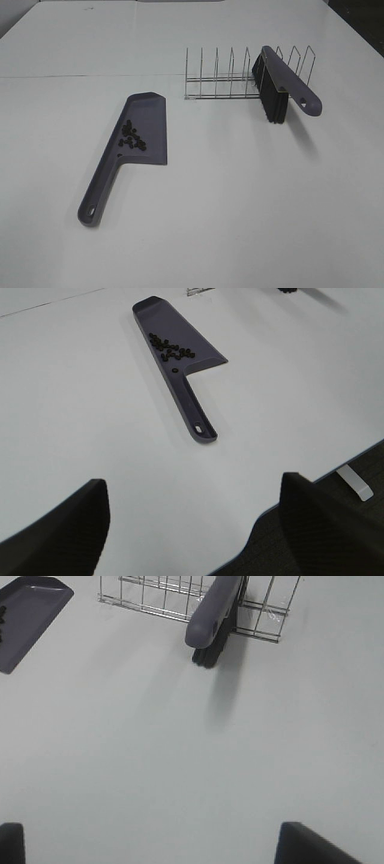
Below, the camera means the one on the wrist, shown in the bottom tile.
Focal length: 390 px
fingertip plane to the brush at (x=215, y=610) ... 34.0 centimeters
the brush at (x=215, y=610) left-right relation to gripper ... right
